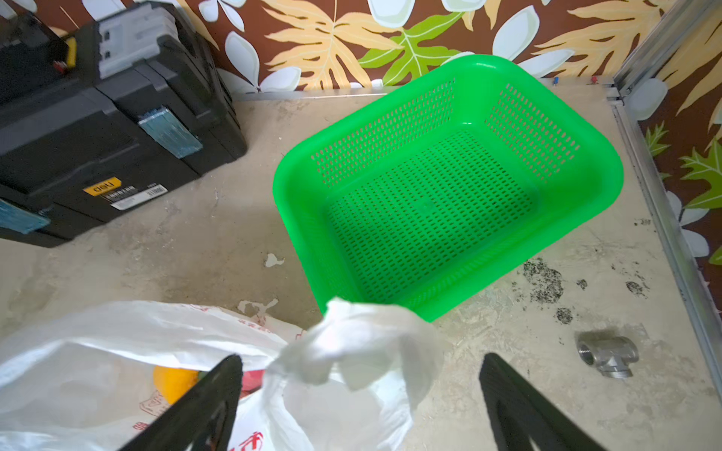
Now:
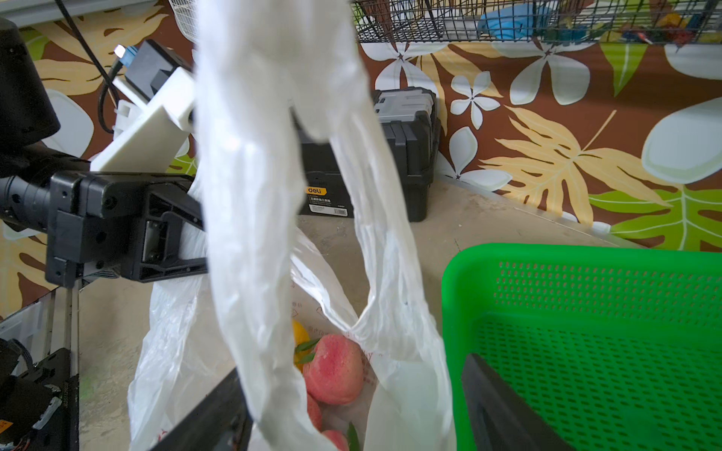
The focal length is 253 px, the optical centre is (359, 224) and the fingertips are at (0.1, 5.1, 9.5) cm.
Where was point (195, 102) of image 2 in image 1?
out of view
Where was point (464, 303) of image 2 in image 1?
[305, 205]
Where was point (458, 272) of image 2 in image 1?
[284, 185]
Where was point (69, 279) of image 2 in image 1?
out of view
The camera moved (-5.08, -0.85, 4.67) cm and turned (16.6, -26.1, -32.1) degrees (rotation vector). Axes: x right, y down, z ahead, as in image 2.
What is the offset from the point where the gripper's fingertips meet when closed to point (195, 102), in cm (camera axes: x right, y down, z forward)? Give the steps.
Same point in image 1: out of view, so can't triangulate
Depth ≈ 16.2 cm
Right of the camera ≈ -10.5 cm
Down from the camera ≈ -7.3 cm
Offset = (right, down, depth) - fingertips = (-10.5, -7.3, 16.2) - (0.1, 5.1, 9.5) = (-10.6, -12.4, 6.7) cm
Is that point where the fingertips would close? no
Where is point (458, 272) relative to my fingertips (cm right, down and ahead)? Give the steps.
Same point in image 1: (284, 185)
Lens distortion: small
With the camera's turn undone = (284, 185) rotated by (-16.6, 26.1, 32.1) degrees = (408, 255)
Shift in x = 408 - 458 = -50 px
Pixels from centre = 408 - 359 = 49 px
Depth = (focal length * move right - pixels from centre * move ahead) / shift = (253 * (-5.08) - 49 * 4.67) / (-50) = (-1285.24 - 228.83) / (-50) = -1514.07 / (-50) = 30.3 cm
Right of the camera ≈ 11.9 cm
Down from the camera ≈ 5.3 cm
Offset = (right, down, depth) - fingertips = (11.9, 5.3, 30.3) - (0.1, 5.1, 9.5) = (11.8, 0.2, 20.8) cm
Is that point where the fingertips would close? no
